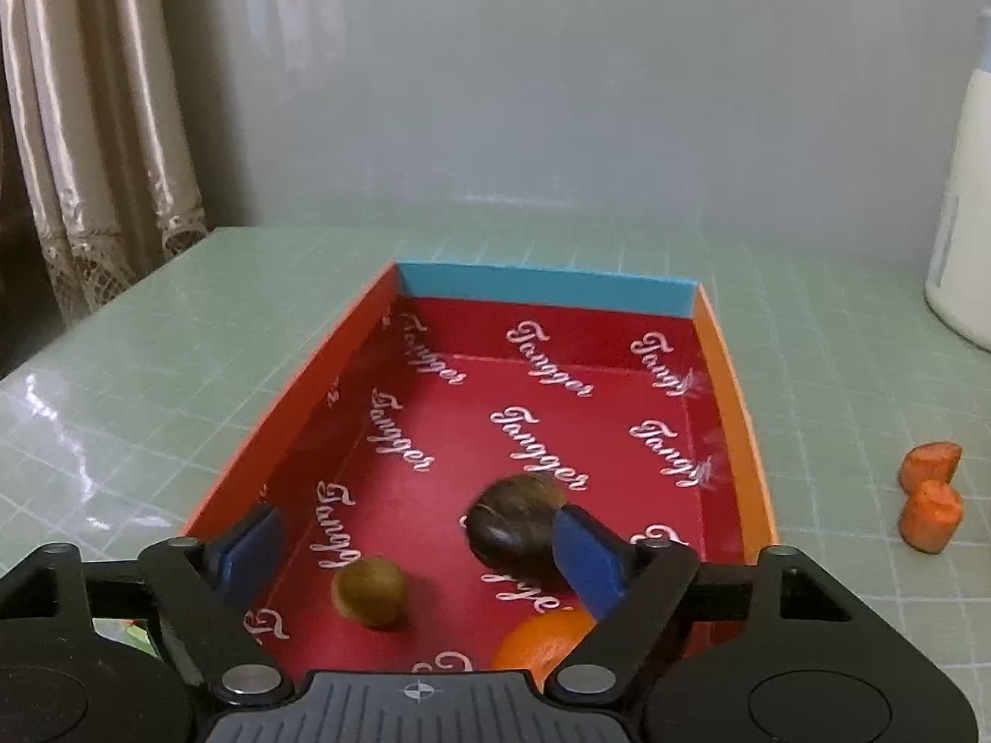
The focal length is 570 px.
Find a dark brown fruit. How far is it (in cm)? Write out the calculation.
Pixel: (366, 589)
Opposite edges: (331, 592), (406, 592)
Size in pixels = 406 - 331 = 75 px
Real size ≈ 2.4 cm
Distance = focal length × real size / size in pixels = 570 × 2.4 / 75 = 18.2 cm
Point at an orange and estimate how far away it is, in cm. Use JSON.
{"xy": [536, 647], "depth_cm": 13.4}
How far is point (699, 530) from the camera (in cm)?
20.2
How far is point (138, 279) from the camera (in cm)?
59.9
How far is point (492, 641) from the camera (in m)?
0.17
